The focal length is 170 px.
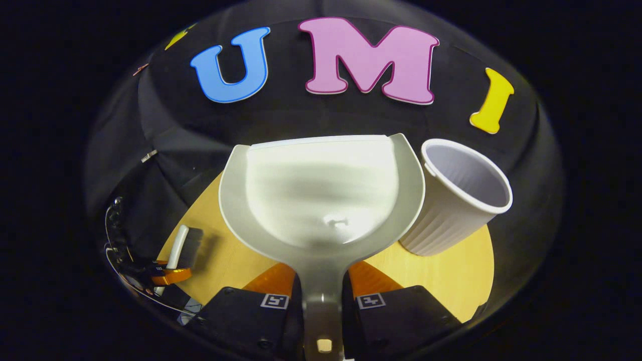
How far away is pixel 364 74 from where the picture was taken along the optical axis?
221 millimetres

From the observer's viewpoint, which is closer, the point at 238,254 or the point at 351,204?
the point at 351,204

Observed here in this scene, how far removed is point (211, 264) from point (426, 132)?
635 mm

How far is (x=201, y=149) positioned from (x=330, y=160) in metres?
0.521

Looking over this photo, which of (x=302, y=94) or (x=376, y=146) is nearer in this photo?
(x=376, y=146)

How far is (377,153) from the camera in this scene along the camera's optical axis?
0.565 feet

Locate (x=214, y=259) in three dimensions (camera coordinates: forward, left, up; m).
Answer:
(0.301, 0.278, -0.222)

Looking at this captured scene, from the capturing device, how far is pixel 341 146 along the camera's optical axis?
0.178 meters

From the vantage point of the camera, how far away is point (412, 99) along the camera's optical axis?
23.6 centimetres

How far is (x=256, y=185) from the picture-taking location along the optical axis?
176 mm

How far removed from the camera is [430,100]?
0.726 feet

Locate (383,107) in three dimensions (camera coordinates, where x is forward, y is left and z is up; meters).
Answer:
(0.275, -0.126, 0.180)

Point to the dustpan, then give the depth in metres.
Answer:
(321, 191), 0.166 metres

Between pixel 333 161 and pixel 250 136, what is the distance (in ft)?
1.180

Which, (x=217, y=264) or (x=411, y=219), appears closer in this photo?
(x=411, y=219)

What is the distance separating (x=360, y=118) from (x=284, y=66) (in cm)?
20.7

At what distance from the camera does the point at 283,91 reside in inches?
11.25

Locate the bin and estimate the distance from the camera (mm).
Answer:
(459,200), 132 mm

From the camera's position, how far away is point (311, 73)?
24.2 cm
